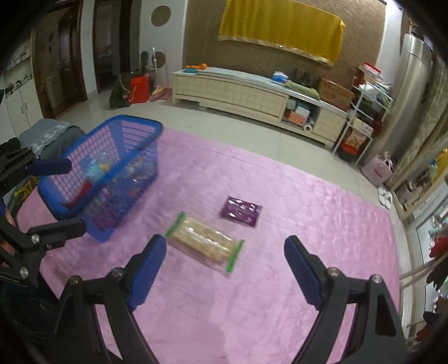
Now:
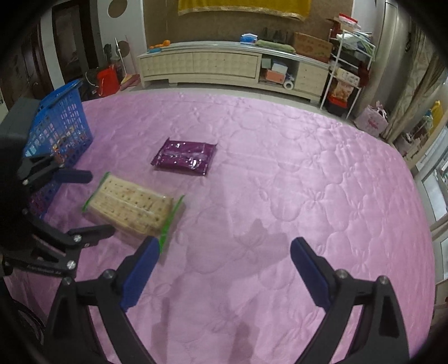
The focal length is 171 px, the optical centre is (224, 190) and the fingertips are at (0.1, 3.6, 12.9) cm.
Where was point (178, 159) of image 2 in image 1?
[238, 214]
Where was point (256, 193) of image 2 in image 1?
[282, 242]
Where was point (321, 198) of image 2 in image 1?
[317, 248]
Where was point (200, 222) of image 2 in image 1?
[251, 256]
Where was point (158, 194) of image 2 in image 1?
[227, 236]
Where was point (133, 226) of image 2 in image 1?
[213, 255]
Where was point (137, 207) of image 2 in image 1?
[214, 243]
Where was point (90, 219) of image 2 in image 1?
[173, 245]
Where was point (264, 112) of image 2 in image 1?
[291, 180]
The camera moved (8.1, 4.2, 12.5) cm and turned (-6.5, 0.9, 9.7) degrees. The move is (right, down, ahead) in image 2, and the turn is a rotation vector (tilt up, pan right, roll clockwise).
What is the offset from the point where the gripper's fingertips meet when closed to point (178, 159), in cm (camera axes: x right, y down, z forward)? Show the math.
Same point in image 1: (238, 214)
Lens distortion: small
Corrected for the turn = (238, 214) rotated by (6.5, -0.9, -9.7) degrees = (237, 192)
Disparity in x = 237 - 178 = 59 px
Pixels from centre = 237 - 224 = 13 px
Depth = (focal length * move right - pixels from centre * move ahead) / disparity = (171 * 8.1 - 13 * 12.5) / 59 = (1385.1 - 162.5) / 59 = 1222.6 / 59 = 20.7 cm
Right of the camera ≈ -5.8 cm
Down from the camera ≈ -3.9 cm
From the fingertips = (right, down, depth) - fingertips = (-5.8, -3.9, 20.7) - (0.1, 3.6, 12.9) = (-5.9, -7.5, 7.8) cm
Between the fingers? no
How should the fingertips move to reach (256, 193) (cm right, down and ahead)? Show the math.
Same point in image 1: (282, 242)
Lens distortion: too large to triangulate
Depth ≈ 18.8 cm
Right of the camera = (x - centre x) * depth / focal length = (256 - 224) * 18.8 / 171 = 3.5 cm
Down from the camera = (y - centre y) * depth / focal length = (193 - 190) * 18.8 / 171 = 0.3 cm
From the fingertips = (right, down, depth) - fingertips = (3.5, 0.3, 18.8) - (0.1, 3.6, 12.9) = (3.4, -3.3, 5.9) cm
Between the fingers? no
